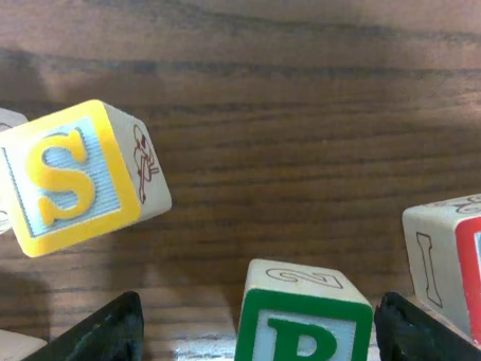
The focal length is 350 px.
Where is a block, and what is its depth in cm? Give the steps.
Position in the image: (304, 328)
Edges: (241, 318), (369, 337)
Apparent span = √((369 − 241)² + (337 − 318)²) = 129 px
Actual span ≈ 3.0 cm
Distance = focal length × actual span / apparent span = 350 × 3.0 / 129 = 8.1 cm
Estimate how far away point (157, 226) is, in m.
0.11
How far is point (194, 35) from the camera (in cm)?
10.8
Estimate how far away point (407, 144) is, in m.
0.11
